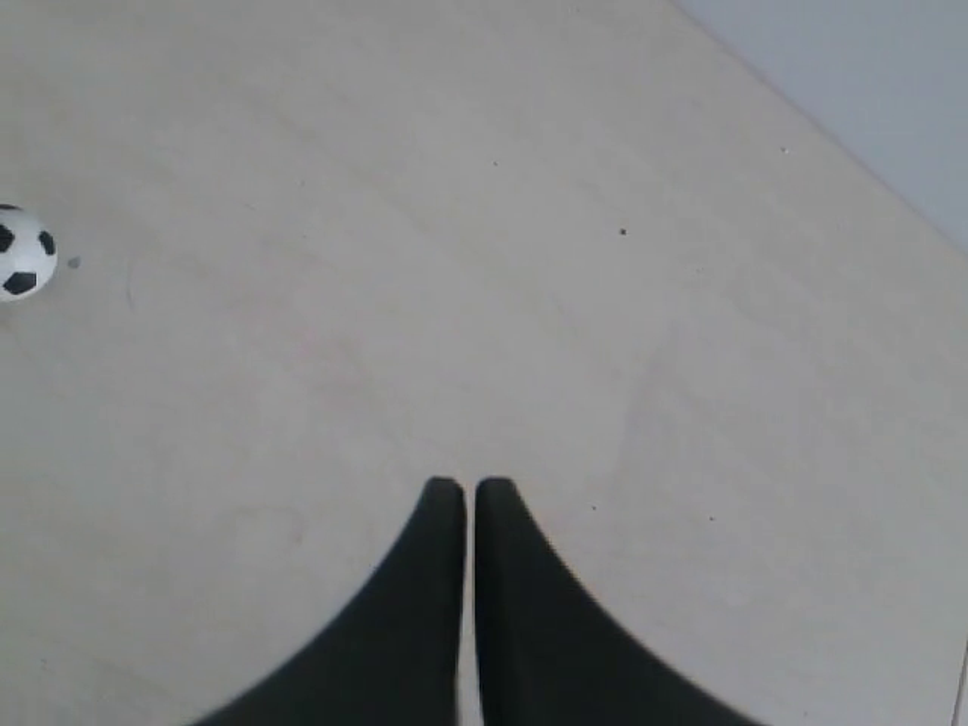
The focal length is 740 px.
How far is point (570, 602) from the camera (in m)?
0.081
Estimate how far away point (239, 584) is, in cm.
28.8
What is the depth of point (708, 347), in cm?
41.1
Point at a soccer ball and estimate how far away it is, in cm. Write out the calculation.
Location: (23, 253)
Edge pixels: (28, 210), (28, 297)
Span in pixels = 297 - 210 = 87 px
True span ~ 3.1 cm
Distance from the camera = focal length * true span / span in pixels = 740 * 3.1 / 87 = 26.4 cm
